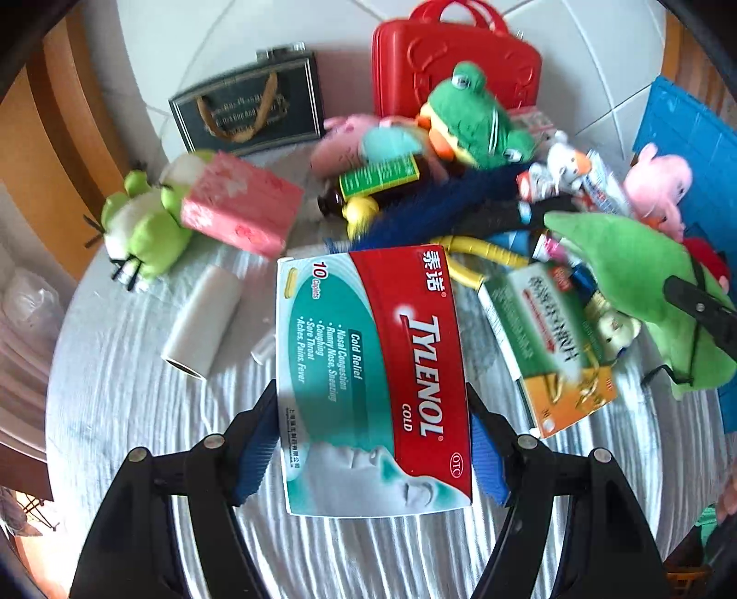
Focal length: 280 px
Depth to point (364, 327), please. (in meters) About 0.094m.
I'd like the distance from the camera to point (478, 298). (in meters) Looks like 0.256m.
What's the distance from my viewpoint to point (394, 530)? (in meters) 0.161m, roughly.
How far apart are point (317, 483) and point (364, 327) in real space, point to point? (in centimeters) I get 5.4cm.
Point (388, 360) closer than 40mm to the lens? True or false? False
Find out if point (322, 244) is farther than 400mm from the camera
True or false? False
